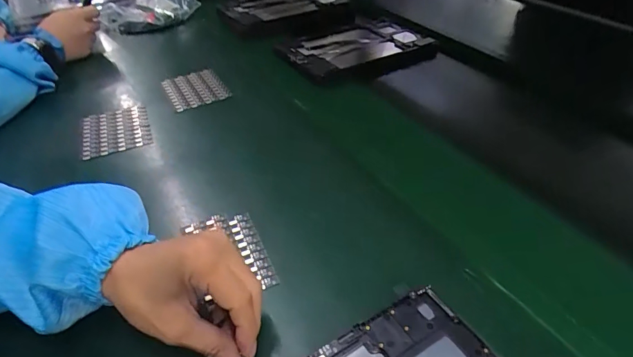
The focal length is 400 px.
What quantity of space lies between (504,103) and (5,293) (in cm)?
82.7

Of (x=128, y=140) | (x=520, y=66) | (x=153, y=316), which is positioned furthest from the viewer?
(x=520, y=66)

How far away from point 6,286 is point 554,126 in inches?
39.16

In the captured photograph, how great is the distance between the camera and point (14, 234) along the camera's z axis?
28.4 cm

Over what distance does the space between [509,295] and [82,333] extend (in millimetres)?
333

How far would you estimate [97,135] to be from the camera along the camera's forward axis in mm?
511

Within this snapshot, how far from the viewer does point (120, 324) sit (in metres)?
0.313

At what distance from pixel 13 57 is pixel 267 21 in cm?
42.7

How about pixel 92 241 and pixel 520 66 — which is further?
pixel 520 66

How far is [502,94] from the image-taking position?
2.589ft

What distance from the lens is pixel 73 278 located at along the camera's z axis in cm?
26.3

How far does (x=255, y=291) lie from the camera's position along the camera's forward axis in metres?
0.271

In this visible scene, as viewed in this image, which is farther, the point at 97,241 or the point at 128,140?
the point at 128,140

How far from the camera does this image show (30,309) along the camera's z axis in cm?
27.4

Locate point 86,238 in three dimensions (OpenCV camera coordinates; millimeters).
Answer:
(-158, 41, 278)

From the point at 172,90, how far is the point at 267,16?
1.012ft

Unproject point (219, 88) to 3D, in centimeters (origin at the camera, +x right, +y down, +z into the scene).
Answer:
(-14.0, -12.9, 58.2)

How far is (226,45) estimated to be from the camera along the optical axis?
821 millimetres

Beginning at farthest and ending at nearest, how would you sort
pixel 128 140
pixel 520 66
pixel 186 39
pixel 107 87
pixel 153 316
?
pixel 186 39 > pixel 520 66 > pixel 107 87 > pixel 128 140 > pixel 153 316

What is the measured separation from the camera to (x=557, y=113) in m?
0.894

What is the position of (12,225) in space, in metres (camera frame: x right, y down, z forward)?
(-0.215, 0.033, 0.286)

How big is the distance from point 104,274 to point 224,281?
8.2 cm

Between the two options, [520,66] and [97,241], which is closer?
[97,241]
